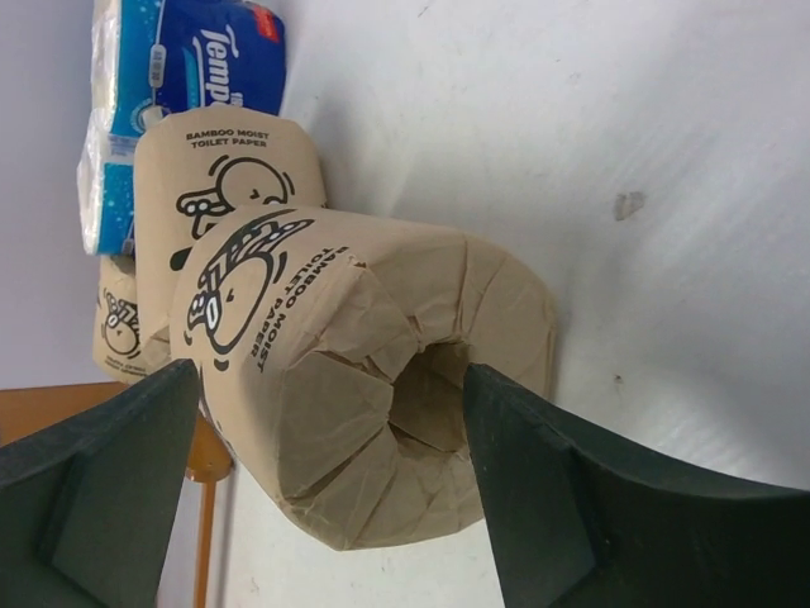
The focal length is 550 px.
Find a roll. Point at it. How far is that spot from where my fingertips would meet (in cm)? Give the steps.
Where the fingertips would meet: pixel (330, 370), depth ~ 14.9 cm
Roll: pixel (339, 310), depth ~ 13.5 cm
Forward = object depth - fingertip depth = 13.5 - 14.9 = -1.4 cm
Right of the fingertips ~ 0.3 cm
Down from the fingertips ~ -1.6 cm
Distance = sqrt(forward**2 + right**2 + down**2) = sqrt((-1.4)**2 + 0.3**2 + (-1.6)**2) = 2.1 cm
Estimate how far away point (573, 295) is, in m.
0.18
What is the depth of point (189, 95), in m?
0.35
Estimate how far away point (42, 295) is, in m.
0.60
